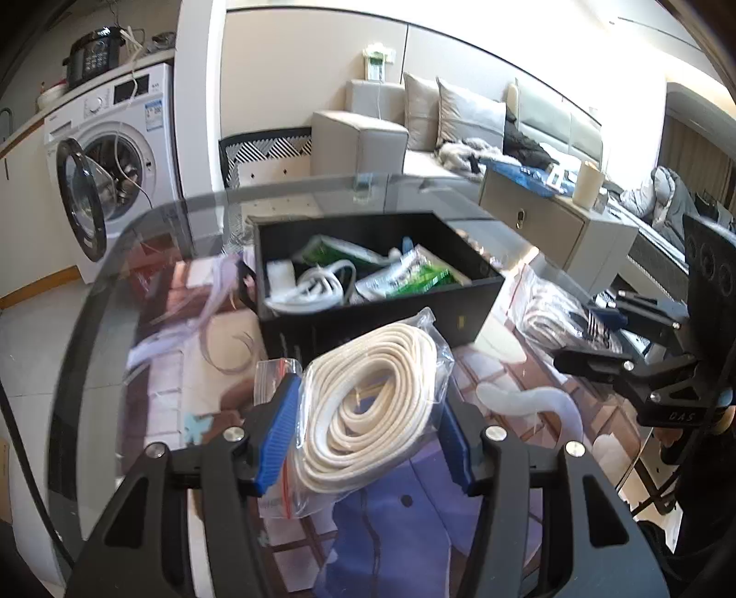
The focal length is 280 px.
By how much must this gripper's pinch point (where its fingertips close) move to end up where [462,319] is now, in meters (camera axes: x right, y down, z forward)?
(0.075, -0.024, 0.080)

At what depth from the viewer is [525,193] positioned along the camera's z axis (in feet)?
2.34

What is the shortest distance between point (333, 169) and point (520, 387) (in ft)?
3.79

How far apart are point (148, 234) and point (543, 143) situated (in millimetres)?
2509

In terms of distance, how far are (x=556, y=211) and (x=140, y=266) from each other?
929 millimetres

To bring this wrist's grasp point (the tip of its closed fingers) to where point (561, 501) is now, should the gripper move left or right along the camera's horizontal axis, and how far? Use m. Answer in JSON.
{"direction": "right", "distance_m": 0.053}

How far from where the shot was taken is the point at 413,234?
0.930 feet

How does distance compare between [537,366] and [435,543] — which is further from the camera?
[537,366]

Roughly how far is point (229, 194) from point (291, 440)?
0.53m

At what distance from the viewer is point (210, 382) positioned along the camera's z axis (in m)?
0.19

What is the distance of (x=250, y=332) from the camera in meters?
0.23

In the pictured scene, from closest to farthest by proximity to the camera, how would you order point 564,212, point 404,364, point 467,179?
point 404,364 < point 564,212 < point 467,179

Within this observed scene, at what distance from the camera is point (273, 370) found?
0.433ft

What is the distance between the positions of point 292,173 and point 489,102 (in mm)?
1217

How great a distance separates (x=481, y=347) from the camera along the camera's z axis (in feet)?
0.80

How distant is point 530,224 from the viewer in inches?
28.86

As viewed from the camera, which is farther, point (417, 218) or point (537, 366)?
point (417, 218)

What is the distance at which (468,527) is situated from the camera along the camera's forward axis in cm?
12.8

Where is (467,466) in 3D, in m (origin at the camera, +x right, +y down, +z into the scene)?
(0.029, 0.046, 0.068)

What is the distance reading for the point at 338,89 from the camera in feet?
4.06

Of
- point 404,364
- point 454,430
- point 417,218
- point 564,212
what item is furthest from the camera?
point 564,212

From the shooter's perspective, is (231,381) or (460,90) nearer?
(231,381)

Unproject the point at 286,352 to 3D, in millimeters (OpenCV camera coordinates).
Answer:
(-48, 28, 167)

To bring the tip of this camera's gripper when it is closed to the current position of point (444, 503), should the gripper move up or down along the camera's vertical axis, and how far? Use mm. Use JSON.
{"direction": "down", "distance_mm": 90}

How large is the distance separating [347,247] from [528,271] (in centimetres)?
13.8

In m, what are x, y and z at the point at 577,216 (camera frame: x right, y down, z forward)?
(0.569, -0.241, 0.577)

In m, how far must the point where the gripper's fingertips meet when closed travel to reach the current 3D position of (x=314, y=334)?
0.05
